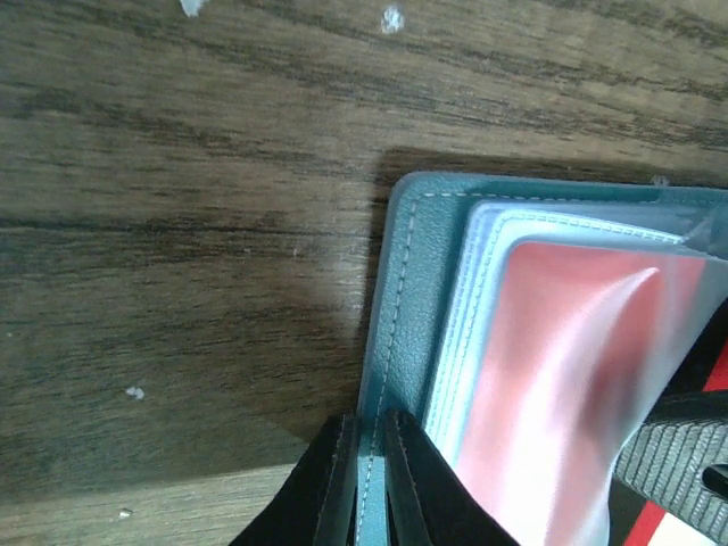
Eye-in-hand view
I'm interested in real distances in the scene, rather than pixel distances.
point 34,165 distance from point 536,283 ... 3 inches.
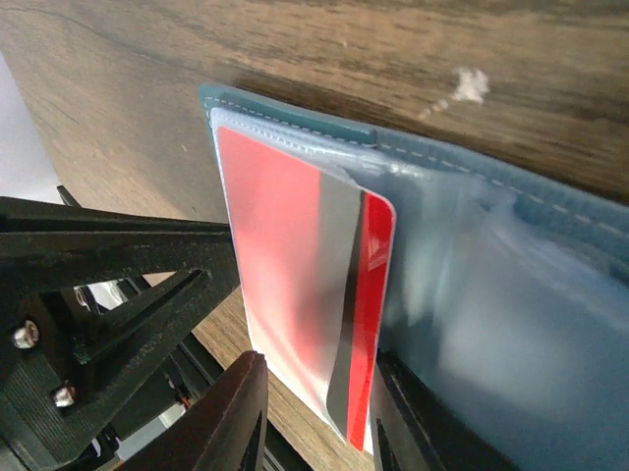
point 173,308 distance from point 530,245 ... 4 inches.
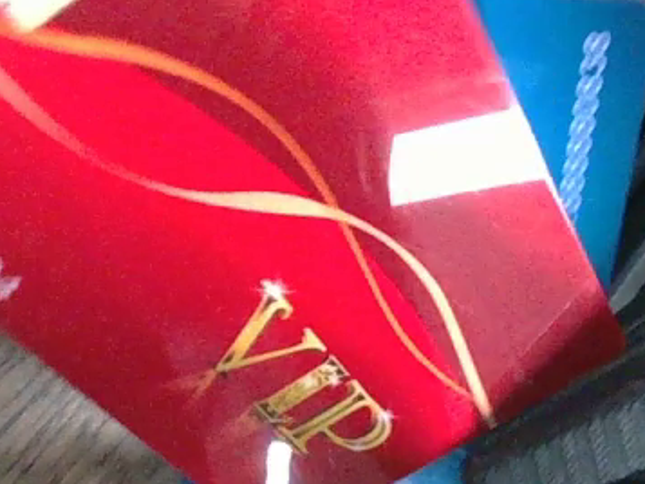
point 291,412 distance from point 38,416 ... 1 inch.
